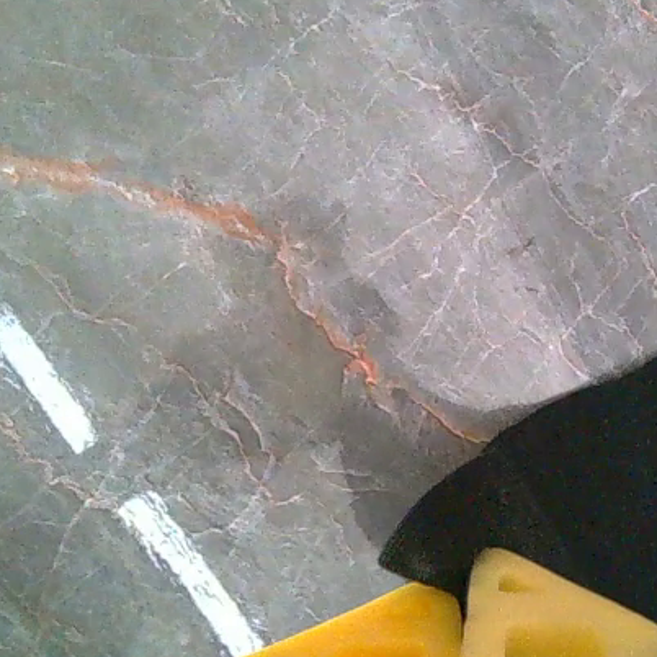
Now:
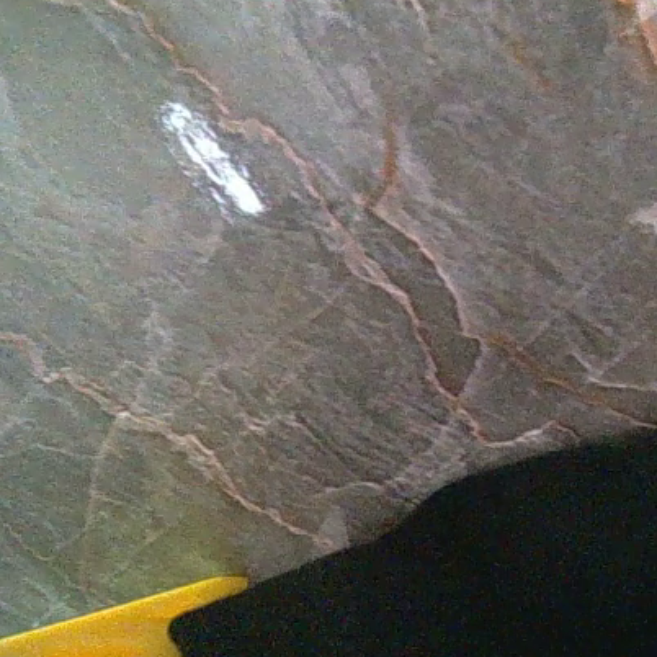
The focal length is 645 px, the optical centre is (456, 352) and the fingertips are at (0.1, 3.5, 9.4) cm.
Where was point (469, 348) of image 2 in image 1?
[265, 457]
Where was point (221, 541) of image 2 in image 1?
[131, 572]
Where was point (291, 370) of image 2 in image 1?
[181, 471]
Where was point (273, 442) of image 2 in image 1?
[168, 509]
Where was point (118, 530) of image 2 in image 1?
[70, 570]
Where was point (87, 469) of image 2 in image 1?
[61, 533]
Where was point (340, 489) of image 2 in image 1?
[201, 534]
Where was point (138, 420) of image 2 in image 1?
[97, 502]
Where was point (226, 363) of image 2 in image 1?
[148, 469]
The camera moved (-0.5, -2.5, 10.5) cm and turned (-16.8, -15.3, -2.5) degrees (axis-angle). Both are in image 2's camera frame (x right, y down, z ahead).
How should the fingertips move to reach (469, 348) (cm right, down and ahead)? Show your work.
In image 1: (265, 457)
Lens distortion: small
Without the rotation = (265, 457) rotated by (16.8, 15.3, 2.5) degrees = (444, 261)
Parallax in y = 261 - 348 = -87 px
Pixels from centre = 261 - 352 = -91 px
Depth = (focal length × move down - pixels from centre × move ahead) / parallax = (645 × (-2.5) - (-91) × 10.5) / (-87) = (-1612.5 - (-955.5)) / (-87) = -657 / (-87) = 7.6 cm
Right of the camera = (x - centre x) × depth / focal length = (469 - 456) × 7.6 / 645 = 0.2 cm
Down from the camera = (y - centre y) × depth / focal length = (348 - 352) × 7.6 / 645 = 0.0 cm
From the fingertips = (right, down, depth) - fingertips = (0.2, 0.0, 7.6) - (0.1, 3.5, 9.4) = (0.1, -3.5, -1.8) cm
Between the fingers? no
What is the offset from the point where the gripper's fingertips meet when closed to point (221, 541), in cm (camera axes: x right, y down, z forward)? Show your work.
In image 1: (131, 572)
Lens distortion: small
Without the rotation = (131, 572) rotated by (16.8, 15.3, 2.5) degrees = (332, 355)
Parallax in y = 355 - 541 = -186 px
Pixels from centre = 355 - 352 = 3 px
Depth = (focal length × move down - pixels from centre × move ahead) / parallax = (645 × (-2.5) - 3 × 10.5) / (-186) = (-1612.5 - 31.5) / (-186) = -1644 / (-186) = 8.8 cm
Right of the camera = (x - centre x) × depth / focal length = (221 - 456) × 8.8 / 645 = -3.2 cm
Down from the camera = (y - centre y) × depth / focal length = (541 - 352) × 8.8 / 645 = 2.6 cm
From the fingertips = (right, down, depth) - fingertips = (-3.2, 2.6, 8.8) - (0.1, 3.5, 9.4) = (-3.3, -0.9, -0.6) cm
Between the fingers? maybe
